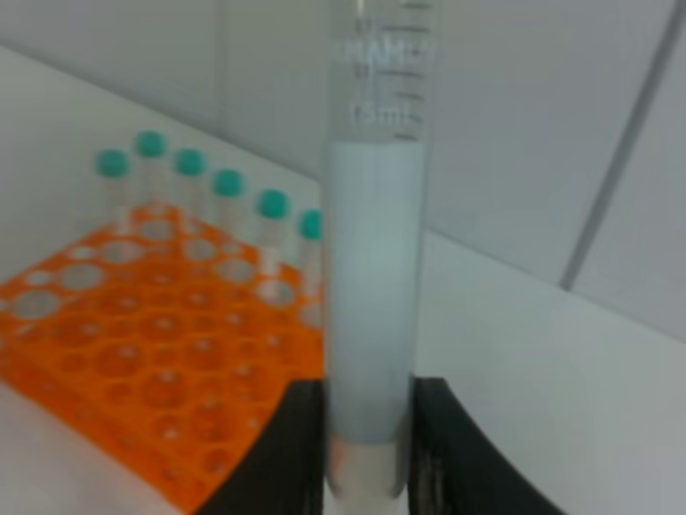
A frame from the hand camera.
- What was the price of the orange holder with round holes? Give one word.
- Unknown
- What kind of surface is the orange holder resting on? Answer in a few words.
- A plain, pale flat surface
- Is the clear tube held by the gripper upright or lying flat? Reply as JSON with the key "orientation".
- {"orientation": "upright"}
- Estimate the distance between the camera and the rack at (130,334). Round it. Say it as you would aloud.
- Thirty-nine centimetres.
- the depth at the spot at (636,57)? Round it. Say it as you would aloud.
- Forty-one centimetres.
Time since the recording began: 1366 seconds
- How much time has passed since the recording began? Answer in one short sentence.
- 1366 seconds have passed since the recording began.
